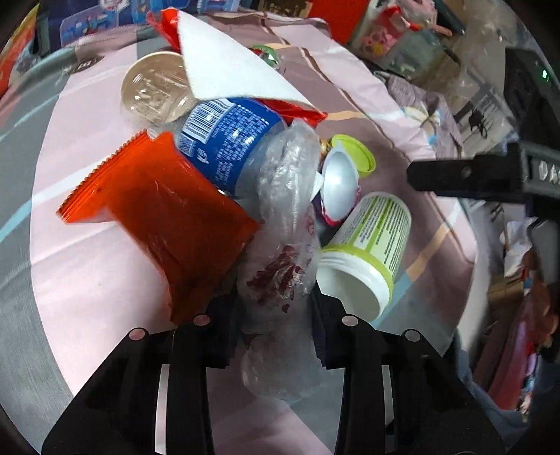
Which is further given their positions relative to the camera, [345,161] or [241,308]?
[345,161]

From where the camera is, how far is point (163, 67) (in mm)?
111

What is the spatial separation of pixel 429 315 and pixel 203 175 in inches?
9.28

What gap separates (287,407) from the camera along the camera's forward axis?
0.327ft

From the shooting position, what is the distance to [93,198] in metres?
0.074

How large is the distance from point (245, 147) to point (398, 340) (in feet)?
0.379

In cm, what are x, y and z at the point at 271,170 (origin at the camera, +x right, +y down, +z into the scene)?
(-0.1, -3.0, 11.0)

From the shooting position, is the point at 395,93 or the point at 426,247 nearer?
the point at 426,247

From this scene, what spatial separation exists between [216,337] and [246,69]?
156mm

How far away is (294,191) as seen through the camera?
0.359 feet

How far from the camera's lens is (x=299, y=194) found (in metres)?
0.110

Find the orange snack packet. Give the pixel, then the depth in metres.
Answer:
(157, 210), 0.094 metres

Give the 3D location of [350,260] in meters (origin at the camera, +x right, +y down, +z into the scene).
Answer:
(0.039, 0.017, 0.104)

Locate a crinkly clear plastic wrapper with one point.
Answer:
[285, 224]

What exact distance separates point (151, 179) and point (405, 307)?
21.5 centimetres

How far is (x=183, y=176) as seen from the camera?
10.2 cm

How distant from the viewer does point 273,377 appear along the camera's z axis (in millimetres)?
84

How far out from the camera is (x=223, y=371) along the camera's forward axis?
0.336ft

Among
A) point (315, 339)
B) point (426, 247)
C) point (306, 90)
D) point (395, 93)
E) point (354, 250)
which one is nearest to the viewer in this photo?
point (315, 339)
